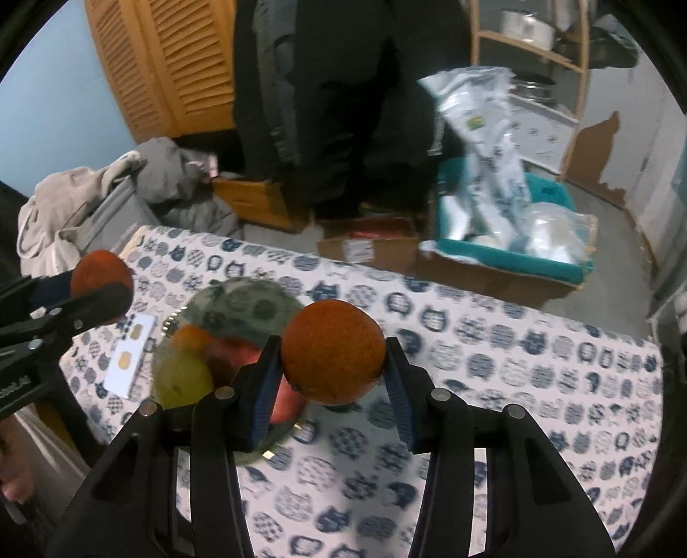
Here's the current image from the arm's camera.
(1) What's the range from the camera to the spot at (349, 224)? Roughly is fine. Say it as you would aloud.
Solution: Thirty-one inches.
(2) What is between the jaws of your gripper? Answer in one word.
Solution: Orange
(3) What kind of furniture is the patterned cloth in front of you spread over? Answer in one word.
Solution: Table
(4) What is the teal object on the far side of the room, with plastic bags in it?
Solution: A plastic bin
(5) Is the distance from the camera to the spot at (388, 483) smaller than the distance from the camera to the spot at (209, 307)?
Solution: Yes.
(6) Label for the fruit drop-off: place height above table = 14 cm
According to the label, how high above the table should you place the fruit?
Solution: The place height is 14 cm above the table.
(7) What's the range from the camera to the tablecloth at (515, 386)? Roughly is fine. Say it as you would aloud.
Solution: Ten inches.
